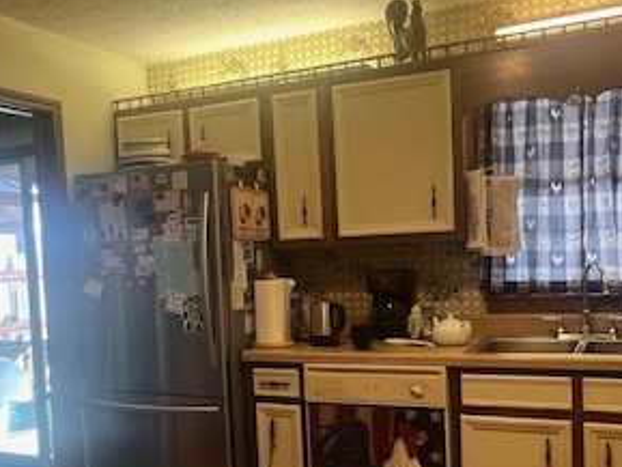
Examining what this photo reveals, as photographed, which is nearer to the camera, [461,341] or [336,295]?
[461,341]

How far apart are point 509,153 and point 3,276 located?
137 inches

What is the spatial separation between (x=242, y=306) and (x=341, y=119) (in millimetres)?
971

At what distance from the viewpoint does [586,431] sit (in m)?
2.57

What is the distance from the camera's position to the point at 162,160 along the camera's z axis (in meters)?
3.46

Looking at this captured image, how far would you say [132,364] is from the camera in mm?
3219

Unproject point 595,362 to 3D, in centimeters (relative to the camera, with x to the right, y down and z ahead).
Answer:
(102, 47, 255)

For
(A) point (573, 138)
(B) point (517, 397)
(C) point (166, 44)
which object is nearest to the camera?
(B) point (517, 397)

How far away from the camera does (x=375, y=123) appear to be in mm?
3246

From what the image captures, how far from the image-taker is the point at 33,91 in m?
3.35

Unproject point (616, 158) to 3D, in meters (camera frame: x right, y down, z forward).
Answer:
(1.30, -0.31, 3.09)

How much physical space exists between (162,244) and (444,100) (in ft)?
4.55

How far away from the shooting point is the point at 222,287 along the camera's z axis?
3.06m

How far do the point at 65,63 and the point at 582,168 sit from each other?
251 cm

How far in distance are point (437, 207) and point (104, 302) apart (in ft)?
5.25

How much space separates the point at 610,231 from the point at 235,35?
205cm

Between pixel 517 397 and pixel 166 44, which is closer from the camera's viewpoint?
pixel 517 397

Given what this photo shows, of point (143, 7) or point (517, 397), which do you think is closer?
point (517, 397)

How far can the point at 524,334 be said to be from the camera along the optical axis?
3.22m

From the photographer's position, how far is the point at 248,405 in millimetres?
3169

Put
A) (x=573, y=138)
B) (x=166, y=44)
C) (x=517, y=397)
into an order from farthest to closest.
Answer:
(x=166, y=44) → (x=573, y=138) → (x=517, y=397)

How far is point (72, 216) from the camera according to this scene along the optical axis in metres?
3.43

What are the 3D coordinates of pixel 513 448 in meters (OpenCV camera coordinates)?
(0.78, 0.84, 2.69)
